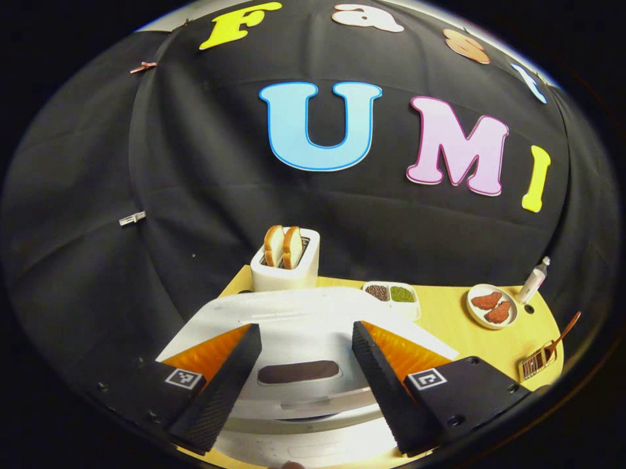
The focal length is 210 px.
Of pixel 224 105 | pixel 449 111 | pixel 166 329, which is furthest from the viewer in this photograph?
pixel 166 329

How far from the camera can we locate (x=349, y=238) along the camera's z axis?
62.3 cm

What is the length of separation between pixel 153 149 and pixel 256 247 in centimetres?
54.8

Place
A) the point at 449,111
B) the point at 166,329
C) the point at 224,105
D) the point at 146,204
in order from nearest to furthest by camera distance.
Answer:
the point at 449,111 → the point at 224,105 → the point at 146,204 → the point at 166,329

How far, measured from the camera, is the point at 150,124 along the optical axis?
44.9 cm

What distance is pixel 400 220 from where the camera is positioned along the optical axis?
575mm

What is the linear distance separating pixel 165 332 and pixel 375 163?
3.689 feet

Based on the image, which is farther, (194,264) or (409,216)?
(194,264)

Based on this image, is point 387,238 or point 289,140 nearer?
point 289,140

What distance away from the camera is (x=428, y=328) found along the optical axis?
0.427m

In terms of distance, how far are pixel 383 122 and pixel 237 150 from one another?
1.365 ft

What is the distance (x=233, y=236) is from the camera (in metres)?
0.675

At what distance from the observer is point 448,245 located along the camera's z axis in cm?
58.2

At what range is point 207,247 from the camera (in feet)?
2.253

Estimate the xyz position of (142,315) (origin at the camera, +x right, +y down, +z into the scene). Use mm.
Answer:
(-693, 371, 573)

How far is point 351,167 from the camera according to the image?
53.0 centimetres

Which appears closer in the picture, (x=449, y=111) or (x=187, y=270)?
(x=449, y=111)

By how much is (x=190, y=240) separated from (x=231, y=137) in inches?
17.22

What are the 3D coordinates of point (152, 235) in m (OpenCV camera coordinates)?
(-0.601, -0.001, 0.613)

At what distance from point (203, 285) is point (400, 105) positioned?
99.3 cm

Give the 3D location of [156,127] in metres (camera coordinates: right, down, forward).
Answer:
(-0.524, -0.420, 0.465)

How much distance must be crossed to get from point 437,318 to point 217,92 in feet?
3.207

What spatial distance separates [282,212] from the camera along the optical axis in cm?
61.5
